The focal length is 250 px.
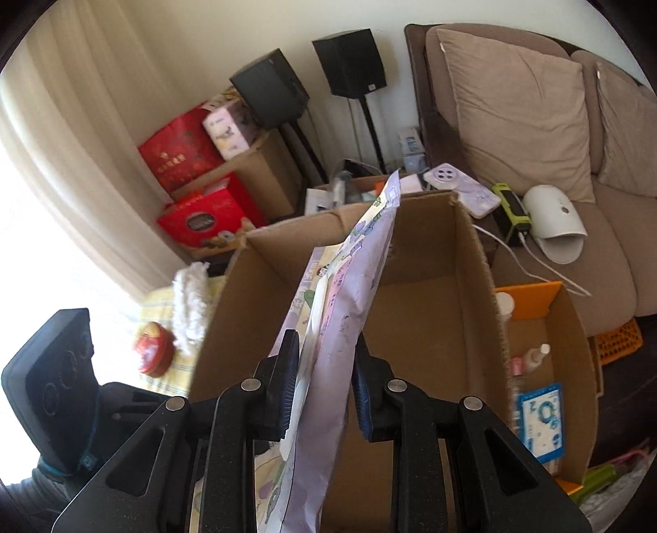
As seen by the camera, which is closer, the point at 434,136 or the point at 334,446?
the point at 334,446

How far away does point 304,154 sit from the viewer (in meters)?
0.930

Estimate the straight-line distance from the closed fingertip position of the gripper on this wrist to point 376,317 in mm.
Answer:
196

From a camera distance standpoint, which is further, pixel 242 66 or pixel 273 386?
pixel 242 66

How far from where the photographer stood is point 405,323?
0.291 m

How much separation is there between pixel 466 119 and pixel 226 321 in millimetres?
738

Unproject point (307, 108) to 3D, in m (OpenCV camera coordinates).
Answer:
(-0.054, -0.623, 0.813)

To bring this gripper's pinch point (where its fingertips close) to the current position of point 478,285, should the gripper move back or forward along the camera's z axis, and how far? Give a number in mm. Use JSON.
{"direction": "forward", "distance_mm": 44}

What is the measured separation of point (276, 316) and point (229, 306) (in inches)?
3.43

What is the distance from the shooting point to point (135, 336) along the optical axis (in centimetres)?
50.7

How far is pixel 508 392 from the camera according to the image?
102 millimetres

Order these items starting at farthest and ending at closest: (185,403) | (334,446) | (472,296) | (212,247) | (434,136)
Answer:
(212,247), (434,136), (472,296), (334,446), (185,403)

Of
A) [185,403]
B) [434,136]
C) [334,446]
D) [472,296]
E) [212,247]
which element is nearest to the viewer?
[185,403]

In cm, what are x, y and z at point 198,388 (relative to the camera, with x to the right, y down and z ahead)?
(-11.8, 11.1, 20.3)

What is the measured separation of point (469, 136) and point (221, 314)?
0.716 metres

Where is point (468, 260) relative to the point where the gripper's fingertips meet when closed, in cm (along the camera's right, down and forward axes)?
(13.4, -4.7, 7.5)

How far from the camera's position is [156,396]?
0.147 metres

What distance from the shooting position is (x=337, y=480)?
0.687ft

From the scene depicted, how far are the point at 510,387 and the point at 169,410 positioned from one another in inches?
6.39

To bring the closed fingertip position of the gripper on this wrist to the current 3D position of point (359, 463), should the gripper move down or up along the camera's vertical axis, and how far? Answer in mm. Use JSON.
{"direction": "down", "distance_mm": 171}

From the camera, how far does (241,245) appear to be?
0.963 ft

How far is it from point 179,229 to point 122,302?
31.3cm

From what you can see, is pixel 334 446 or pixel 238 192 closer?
pixel 334 446

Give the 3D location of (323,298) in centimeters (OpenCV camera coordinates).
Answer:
(0.1, 1.2, 11.9)

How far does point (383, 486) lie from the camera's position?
0.622ft

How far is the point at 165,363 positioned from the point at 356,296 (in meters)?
0.452

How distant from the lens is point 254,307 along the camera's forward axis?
298mm
